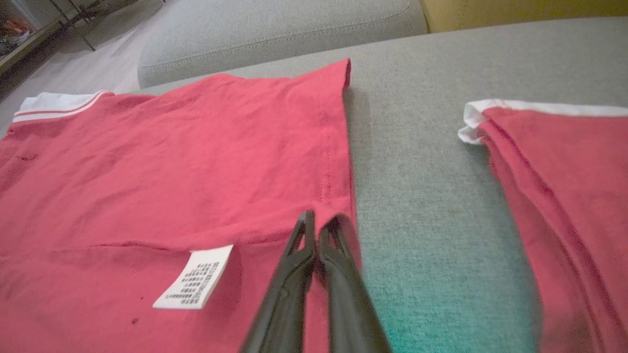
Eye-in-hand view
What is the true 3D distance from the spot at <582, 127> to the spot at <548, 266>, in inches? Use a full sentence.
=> The spot at <548, 266> lies at a distance from the spot at <582, 127> of about 3.0 inches.
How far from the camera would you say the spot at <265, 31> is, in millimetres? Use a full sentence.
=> The depth of the spot at <265, 31> is 425 millimetres.
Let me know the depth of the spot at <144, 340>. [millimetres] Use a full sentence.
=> In camera coordinates, the spot at <144, 340> has a depth of 107 millimetres.
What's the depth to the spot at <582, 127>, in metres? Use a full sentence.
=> From the viewpoint of this photo, the spot at <582, 127> is 0.116 metres away.
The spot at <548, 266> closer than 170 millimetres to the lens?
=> yes
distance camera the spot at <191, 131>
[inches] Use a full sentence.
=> The estimated depth of the spot at <191, 131> from the camera is 8.0 inches.
